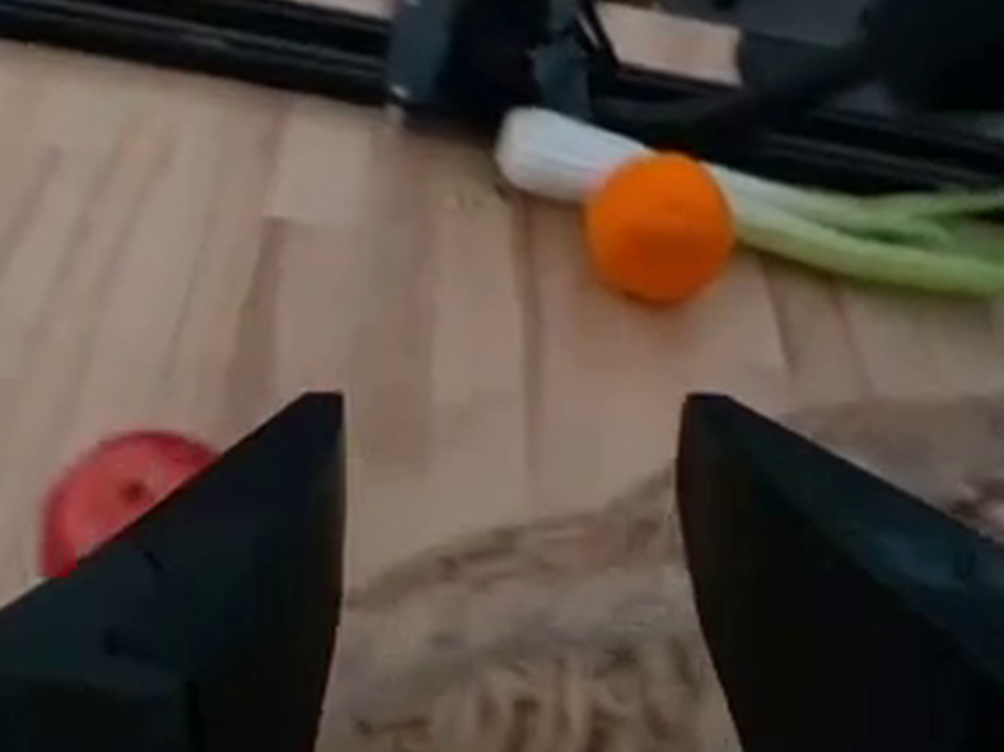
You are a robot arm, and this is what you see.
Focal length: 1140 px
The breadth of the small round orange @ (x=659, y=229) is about 0.08 m.
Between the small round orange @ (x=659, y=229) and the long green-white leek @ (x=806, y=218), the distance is 0.12 m.
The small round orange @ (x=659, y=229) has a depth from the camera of 0.57 m.
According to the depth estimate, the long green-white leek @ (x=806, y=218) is 0.64 m from the camera.
